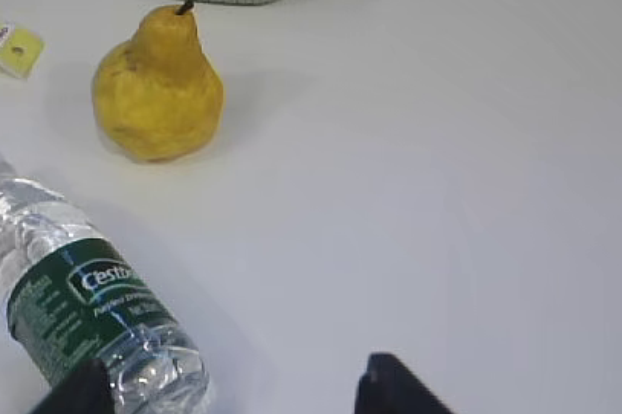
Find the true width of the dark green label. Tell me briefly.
My estimate is 5.8 centimeters.
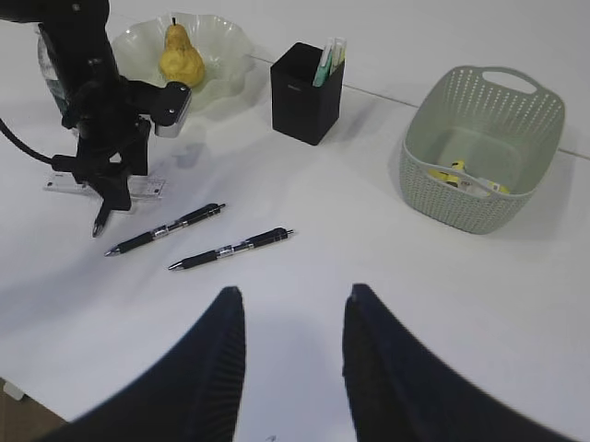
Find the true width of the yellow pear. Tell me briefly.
My estimate is 5.8 centimeters.
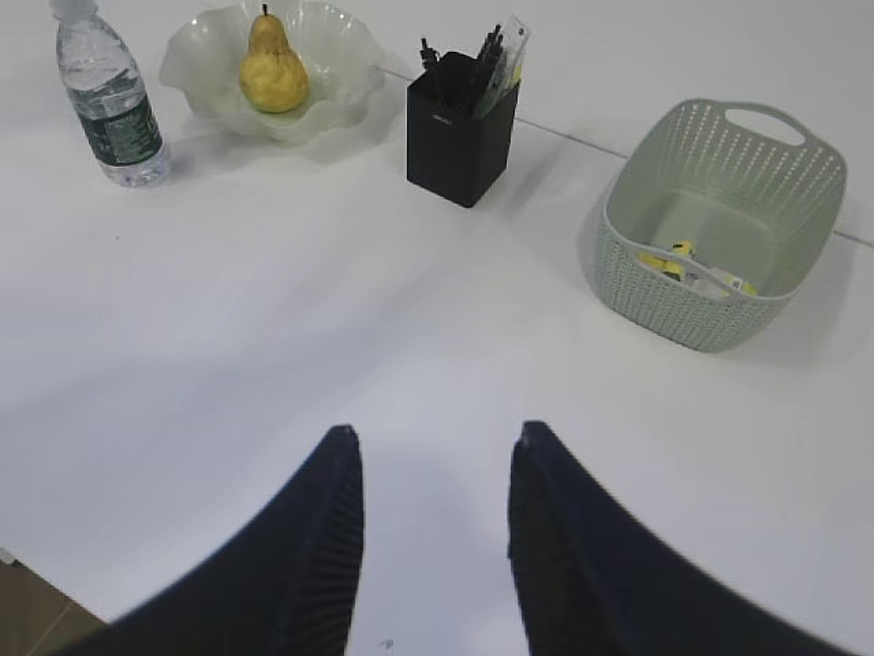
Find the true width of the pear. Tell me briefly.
My estimate is 5.7 centimeters.
